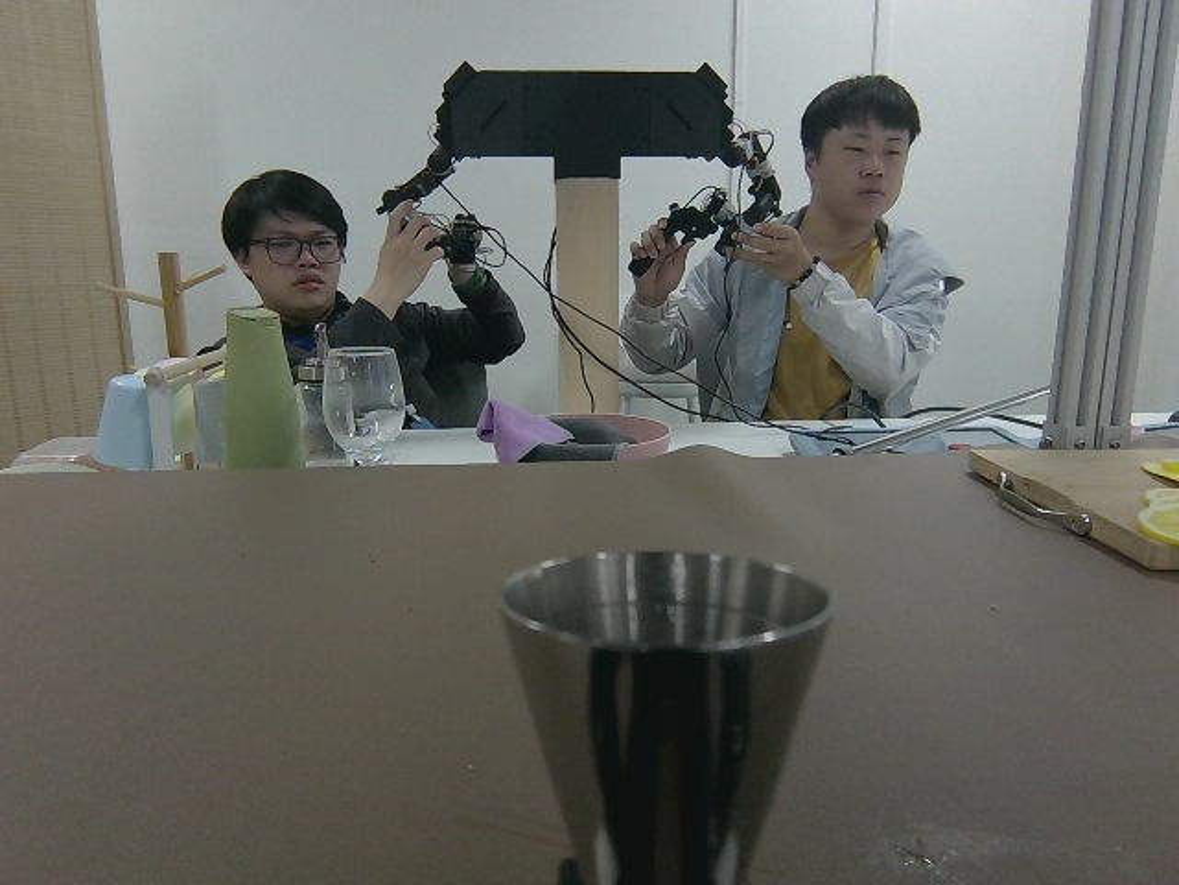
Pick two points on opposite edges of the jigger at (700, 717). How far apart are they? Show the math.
Actual span ≈ 5.0 cm
Edges: (533, 717), (798, 717)
Apparent span = 798 - 533 = 265 px
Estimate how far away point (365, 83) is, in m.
2.443
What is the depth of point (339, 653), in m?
0.397
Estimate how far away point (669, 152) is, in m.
1.279
